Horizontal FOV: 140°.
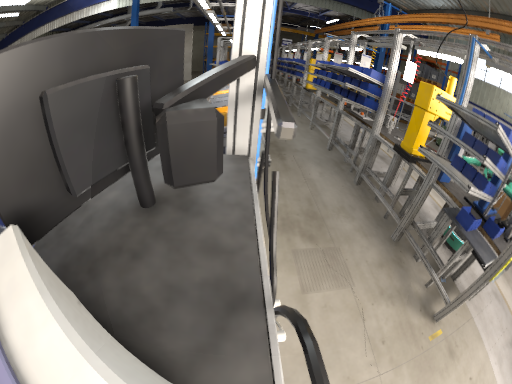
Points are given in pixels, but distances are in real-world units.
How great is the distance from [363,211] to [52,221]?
9.286ft

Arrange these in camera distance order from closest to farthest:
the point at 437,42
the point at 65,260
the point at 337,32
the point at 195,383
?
the point at 195,383 < the point at 65,260 < the point at 437,42 < the point at 337,32

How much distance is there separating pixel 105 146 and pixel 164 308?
26.0cm

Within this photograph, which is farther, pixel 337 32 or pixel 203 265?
pixel 337 32

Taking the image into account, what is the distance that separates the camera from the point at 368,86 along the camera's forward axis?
85.60 inches

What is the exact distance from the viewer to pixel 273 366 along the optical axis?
0.194m

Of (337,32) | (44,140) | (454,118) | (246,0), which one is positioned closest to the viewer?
(44,140)

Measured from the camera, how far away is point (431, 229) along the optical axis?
2088mm

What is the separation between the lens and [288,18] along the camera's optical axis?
548.92 inches

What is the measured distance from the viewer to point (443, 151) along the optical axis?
1.353m

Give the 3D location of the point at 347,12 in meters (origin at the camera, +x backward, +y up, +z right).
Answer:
(-5.875, 7.501, 3.824)

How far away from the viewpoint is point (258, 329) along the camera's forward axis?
0.738 feet

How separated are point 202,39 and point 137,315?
903.37 inches

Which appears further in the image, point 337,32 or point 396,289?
point 337,32

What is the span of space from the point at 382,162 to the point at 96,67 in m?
4.699

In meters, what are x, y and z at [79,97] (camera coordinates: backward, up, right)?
(-0.195, 0.130, -0.244)

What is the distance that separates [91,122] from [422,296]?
2521 millimetres

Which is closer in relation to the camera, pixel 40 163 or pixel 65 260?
pixel 40 163

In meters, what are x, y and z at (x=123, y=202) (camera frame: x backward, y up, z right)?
(-0.384, -0.022, -0.282)

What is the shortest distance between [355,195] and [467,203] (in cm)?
161.0

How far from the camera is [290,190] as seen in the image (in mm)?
2677

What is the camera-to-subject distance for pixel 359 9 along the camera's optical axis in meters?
5.724

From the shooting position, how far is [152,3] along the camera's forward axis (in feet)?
28.948
